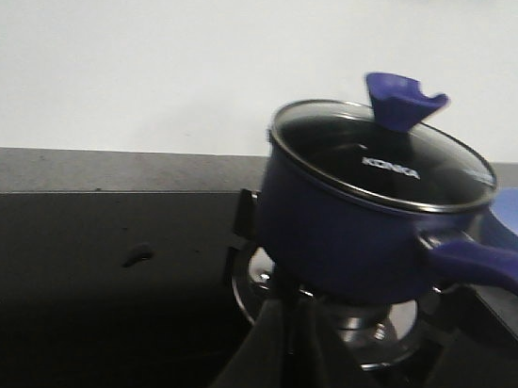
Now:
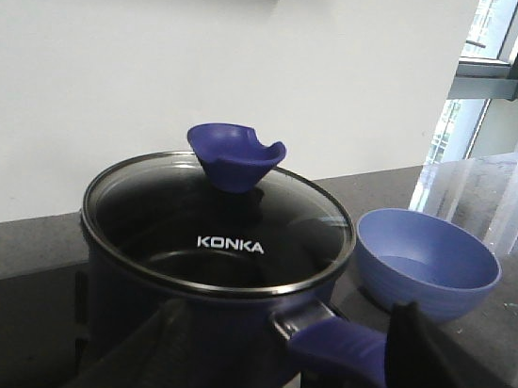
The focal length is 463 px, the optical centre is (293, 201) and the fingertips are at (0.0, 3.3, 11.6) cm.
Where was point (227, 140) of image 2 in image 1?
[395, 87]
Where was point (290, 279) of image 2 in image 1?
[438, 202]
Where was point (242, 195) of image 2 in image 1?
[402, 135]
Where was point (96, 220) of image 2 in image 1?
[283, 136]
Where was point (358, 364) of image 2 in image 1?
[501, 266]
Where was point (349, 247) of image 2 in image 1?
[492, 193]
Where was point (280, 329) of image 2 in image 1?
[423, 241]
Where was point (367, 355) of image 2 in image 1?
[508, 260]
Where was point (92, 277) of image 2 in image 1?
[269, 182]
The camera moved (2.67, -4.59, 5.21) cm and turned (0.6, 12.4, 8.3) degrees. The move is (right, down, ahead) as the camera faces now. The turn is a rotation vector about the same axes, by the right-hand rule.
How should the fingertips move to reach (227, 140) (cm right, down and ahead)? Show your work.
Match in image 1: (395, 87)
Lens distortion: small
With the camera's turn undone = (395, 87) rotated by (-0.6, -12.4, -8.3) degrees = (277, 88)
Disparity in y = 88 - 140 = -52 px
Pixels from centre = 88 - 201 = -113 px
Depth = (focal length * move down - pixels from centre * move ahead) / disparity = (463 * (-4.59) - (-113) * 5.21) / (-52) = (-2125.17 - (-588.73)) / (-52) = -1536.44 / (-52) = 29.5 cm
Right of the camera = (x - centre x) * depth / focal length = (227 - 293) * 29.5 / 463 = -4.2 cm
Down from the camera = (y - centre y) * depth / focal length = (140 - 201) * 29.5 / 463 = -3.9 cm
From the fingertips = (right, down, depth) - fingertips = (-4.2, -3.9, 29.5) - (0.0, 3.3, 11.6) = (-4.2, -7.2, 17.9) cm
Between the fingers? no
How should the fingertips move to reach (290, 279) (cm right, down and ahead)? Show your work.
Match in image 1: (438, 202)
Lens distortion: small
With the camera's turn undone = (438, 202) rotated by (-0.6, -12.4, -8.3) degrees = (333, 194)
Disparity in y = 194 - 279 = -85 px
Pixels from centre = 194 - 201 = -7 px
Depth = (focal length * move down - pixels from centre * move ahead) / disparity = (463 * (-4.59) - (-7) * 5.21) / (-85) = (-2125.17 - (-36.47)) / (-85) = -2088.7 / (-85) = 24.6 cm
Right of the camera = (x - centre x) * depth / focal length = (290 - 293) * 24.6 / 463 = -0.2 cm
Down from the camera = (y - centre y) * depth / focal length = (279 - 201) * 24.6 / 463 = 4.1 cm
From the fingertips = (right, down, depth) - fingertips = (-0.2, 4.1, 24.6) - (0.0, 3.3, 11.6) = (-0.2, 0.8, 13.0) cm
Between the fingers? no
